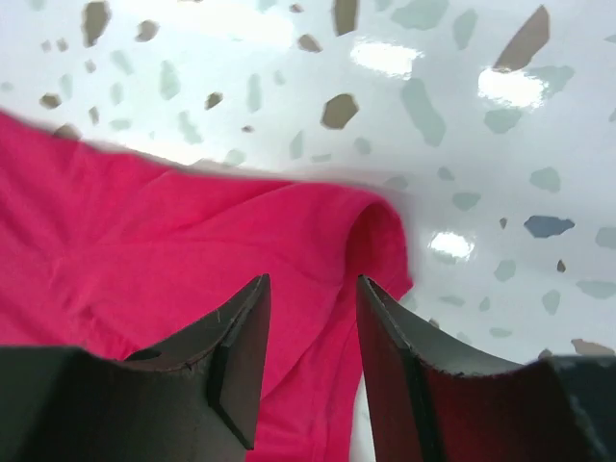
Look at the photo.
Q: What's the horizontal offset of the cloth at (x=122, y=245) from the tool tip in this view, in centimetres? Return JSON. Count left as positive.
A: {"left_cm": 12.1}
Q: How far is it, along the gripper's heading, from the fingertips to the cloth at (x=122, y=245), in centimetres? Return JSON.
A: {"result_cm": 6.6}
